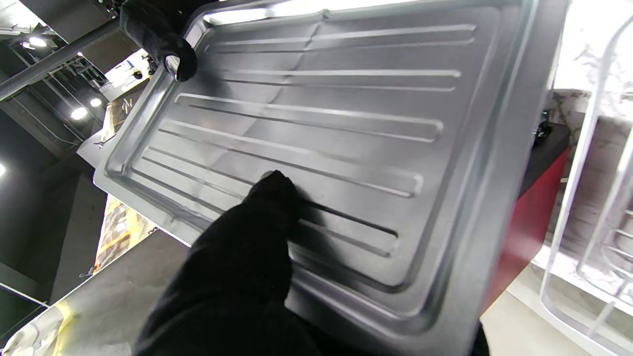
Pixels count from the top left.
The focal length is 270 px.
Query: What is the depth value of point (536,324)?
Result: 47 cm
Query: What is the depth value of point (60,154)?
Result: 450 cm
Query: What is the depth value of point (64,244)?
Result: 332 cm
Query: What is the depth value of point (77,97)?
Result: 475 cm
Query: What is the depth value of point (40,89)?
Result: 430 cm
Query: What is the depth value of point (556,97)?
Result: 24 cm
